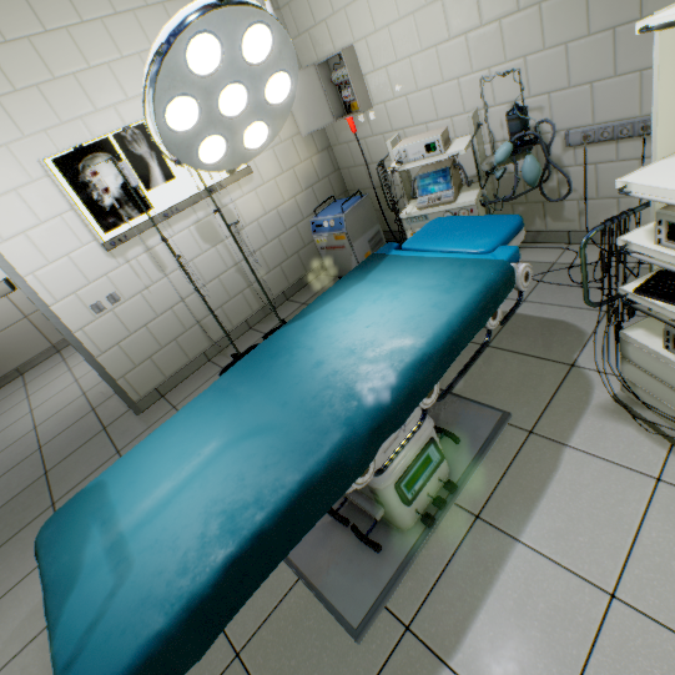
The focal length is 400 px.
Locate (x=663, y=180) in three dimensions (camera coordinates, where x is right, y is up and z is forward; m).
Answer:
(0.99, 0.48, 1.17)

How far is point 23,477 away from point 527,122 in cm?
465

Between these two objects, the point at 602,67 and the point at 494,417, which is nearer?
the point at 494,417

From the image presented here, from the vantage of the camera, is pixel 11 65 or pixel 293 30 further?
pixel 293 30

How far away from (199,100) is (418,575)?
1971mm

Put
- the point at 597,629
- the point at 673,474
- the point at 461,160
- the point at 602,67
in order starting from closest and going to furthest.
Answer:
the point at 597,629
the point at 673,474
the point at 602,67
the point at 461,160

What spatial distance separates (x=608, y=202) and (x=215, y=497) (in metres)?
3.04

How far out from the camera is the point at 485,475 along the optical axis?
6.05 ft

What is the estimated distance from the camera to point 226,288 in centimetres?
376

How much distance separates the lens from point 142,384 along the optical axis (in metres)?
3.46

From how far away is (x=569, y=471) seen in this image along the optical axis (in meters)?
1.72

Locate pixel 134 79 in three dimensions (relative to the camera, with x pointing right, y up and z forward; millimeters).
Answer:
(-1525, 1947, 2949)

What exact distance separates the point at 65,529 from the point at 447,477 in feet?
4.84

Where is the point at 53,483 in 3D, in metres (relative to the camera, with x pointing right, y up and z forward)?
(-2.17, -1.11, 3.16)

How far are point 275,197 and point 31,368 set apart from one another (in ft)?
14.2

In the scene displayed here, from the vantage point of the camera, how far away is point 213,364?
3686 millimetres

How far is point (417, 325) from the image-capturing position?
142 cm

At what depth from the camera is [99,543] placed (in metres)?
1.17

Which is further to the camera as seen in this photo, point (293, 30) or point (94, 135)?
point (293, 30)

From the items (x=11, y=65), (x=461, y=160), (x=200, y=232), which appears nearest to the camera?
(x=11, y=65)

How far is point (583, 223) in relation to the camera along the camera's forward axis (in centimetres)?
290

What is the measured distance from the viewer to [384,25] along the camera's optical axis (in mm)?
2968

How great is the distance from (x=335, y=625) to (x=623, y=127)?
303 cm
